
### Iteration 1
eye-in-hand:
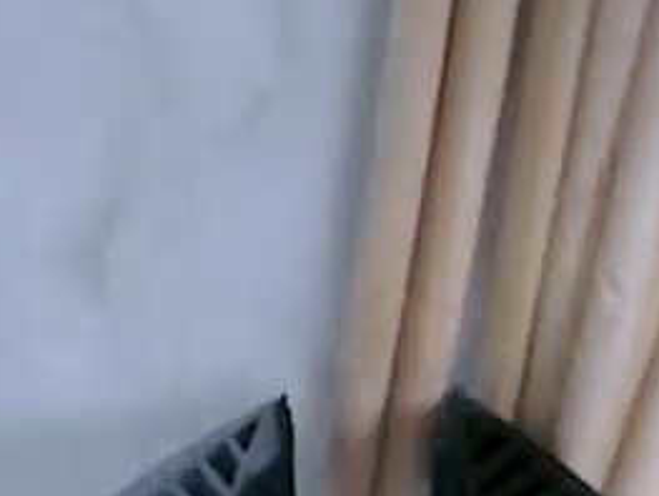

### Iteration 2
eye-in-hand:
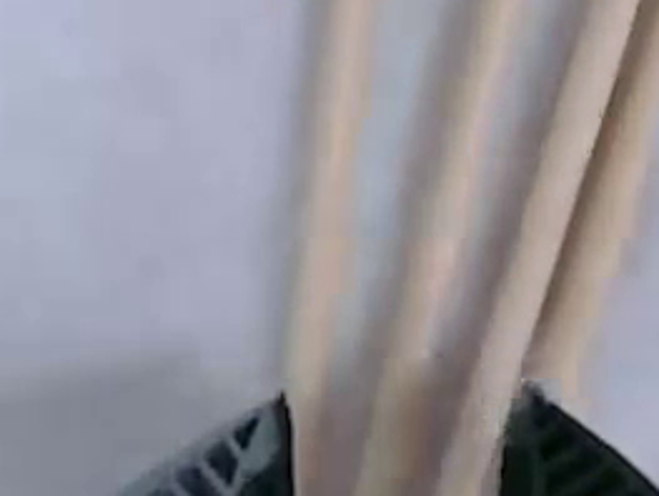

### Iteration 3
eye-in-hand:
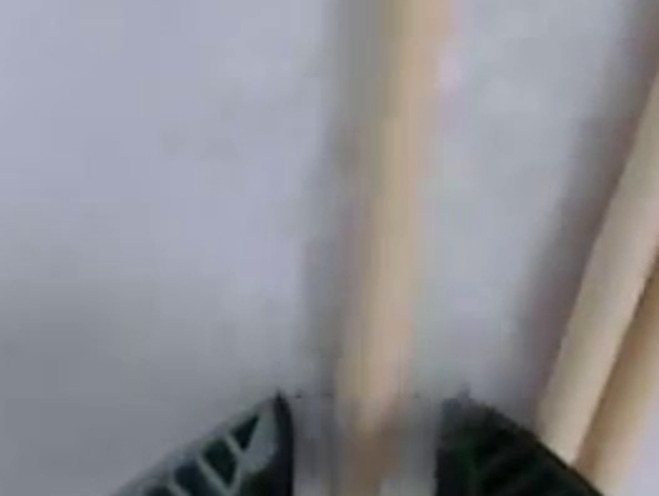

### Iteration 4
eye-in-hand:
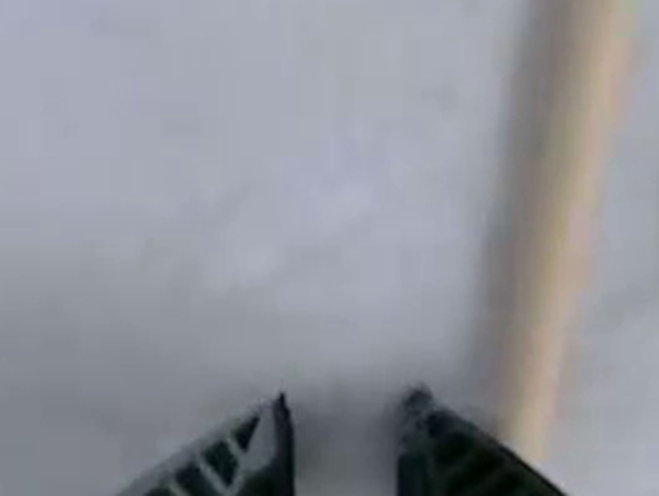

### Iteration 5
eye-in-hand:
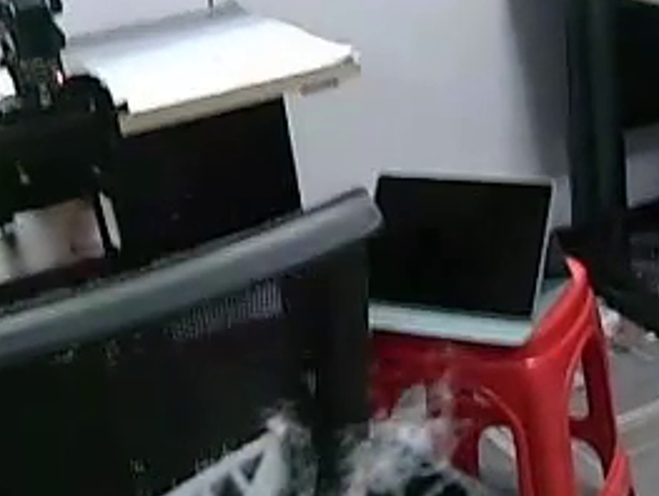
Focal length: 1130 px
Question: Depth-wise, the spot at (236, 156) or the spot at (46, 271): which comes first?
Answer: The spot at (46, 271).

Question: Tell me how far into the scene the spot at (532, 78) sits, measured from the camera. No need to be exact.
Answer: ~221 cm.

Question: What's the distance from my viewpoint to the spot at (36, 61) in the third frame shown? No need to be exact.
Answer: ~11 cm.

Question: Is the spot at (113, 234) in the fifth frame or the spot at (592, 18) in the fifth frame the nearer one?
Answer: The spot at (113, 234) in the fifth frame.

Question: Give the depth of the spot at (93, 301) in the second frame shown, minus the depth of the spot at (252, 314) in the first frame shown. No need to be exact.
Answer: 2 cm.

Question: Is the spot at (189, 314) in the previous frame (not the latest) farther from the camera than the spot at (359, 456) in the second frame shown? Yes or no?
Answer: No.

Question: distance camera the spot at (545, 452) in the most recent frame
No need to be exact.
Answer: ~134 cm.

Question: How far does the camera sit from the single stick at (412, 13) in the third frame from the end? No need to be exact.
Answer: ~11 cm.

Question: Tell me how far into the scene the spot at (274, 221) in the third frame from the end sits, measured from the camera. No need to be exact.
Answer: ~12 cm.

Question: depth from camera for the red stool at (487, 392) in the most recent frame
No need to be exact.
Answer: ~135 cm.

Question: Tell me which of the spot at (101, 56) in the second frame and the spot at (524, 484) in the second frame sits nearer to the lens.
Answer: The spot at (524, 484) in the second frame.

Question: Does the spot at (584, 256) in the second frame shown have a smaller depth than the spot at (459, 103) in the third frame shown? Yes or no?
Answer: No.

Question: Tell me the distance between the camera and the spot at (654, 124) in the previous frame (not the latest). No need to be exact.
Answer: ~11 cm.

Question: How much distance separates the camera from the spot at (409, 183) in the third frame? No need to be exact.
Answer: ~11 cm.

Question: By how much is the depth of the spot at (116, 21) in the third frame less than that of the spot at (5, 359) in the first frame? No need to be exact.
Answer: 2 cm.

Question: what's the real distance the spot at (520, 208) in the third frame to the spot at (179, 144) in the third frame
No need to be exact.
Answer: ~4 cm.

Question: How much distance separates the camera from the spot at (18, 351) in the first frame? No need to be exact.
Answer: ~13 cm.

